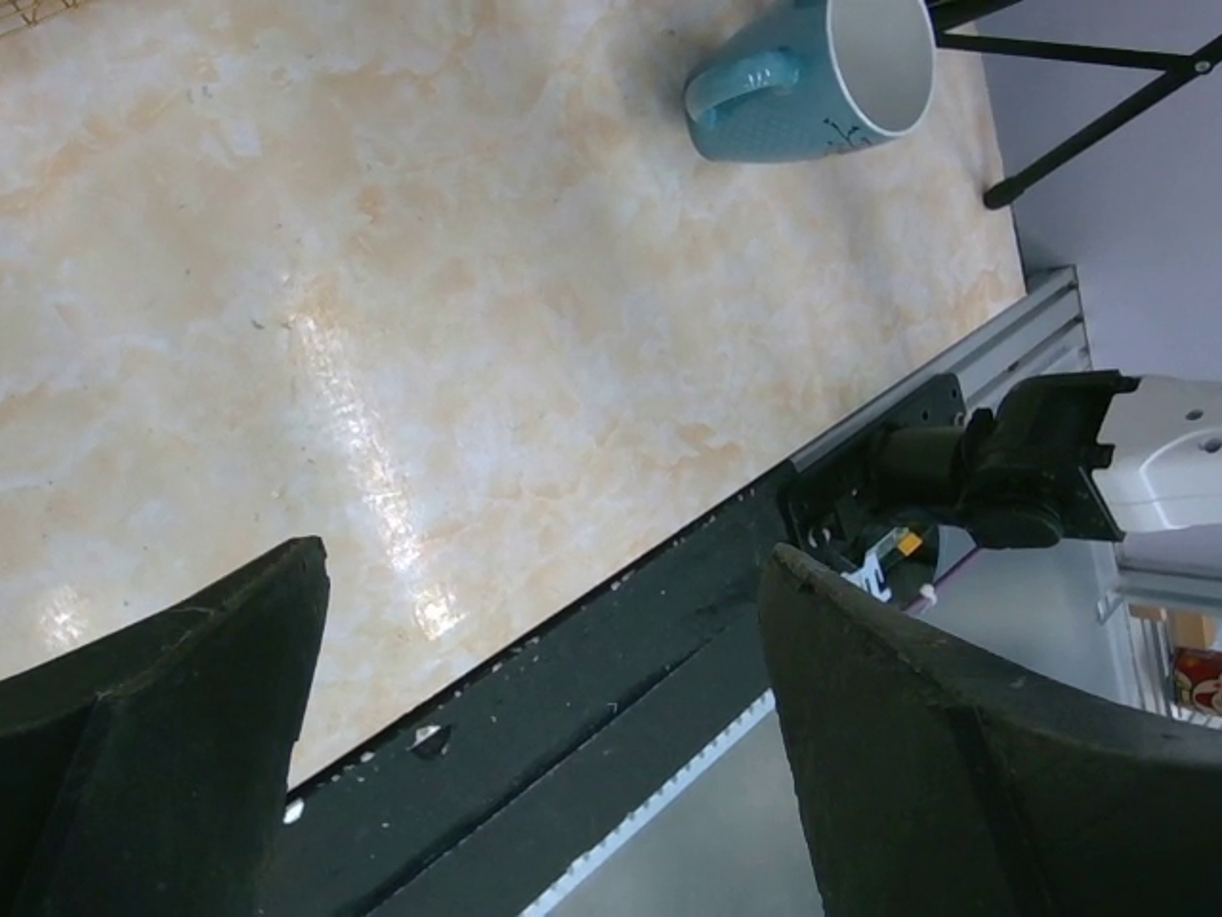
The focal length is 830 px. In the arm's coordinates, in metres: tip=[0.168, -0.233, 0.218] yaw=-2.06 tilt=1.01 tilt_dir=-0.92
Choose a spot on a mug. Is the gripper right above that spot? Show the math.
Mug: pixel (810, 90)
Going straight down, the gripper lands at: (240, 514)
Gap right in the picture ≈ 0.220 m
Gap up in the picture ≈ 0.186 m
Picture right, in the arm's axes = (cos(yaw), sin(yaw)) = (cos(-2.06), sin(-2.06)) = (-0.470, -0.883)
Picture up, in the arm's axes = (-sin(yaw), cos(yaw)) = (0.883, -0.470)
Move = gap right × picture right + gap up × picture up = 0.220 × (-0.470, -0.883) + 0.186 × (0.883, -0.470) = (0.061, -0.282) m
Goal = tip + move = (0.168, -0.233) + (0.061, -0.282) = (0.229, -0.515) m
Length of the move = √(0.061² + (-0.282)²) = 0.289 m
Lined up (within 0.02 m)? 0.289 ≥ 0.02, so no
